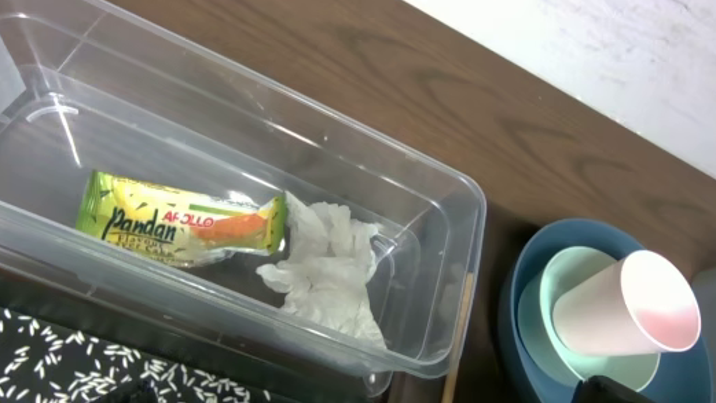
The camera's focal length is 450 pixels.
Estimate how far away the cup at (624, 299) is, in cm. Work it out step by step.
Actual size ≈ 6.8 cm
Edges: (622, 260), (629, 353)
Apparent size = √((629 − 622)² + (353 − 260)²) = 93 px
Depth = focal length × actual size / apparent size = 450 × 6.8 / 93 = 32.9 cm
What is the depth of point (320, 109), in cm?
27.1
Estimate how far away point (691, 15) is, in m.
0.440
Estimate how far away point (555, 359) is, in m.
0.328
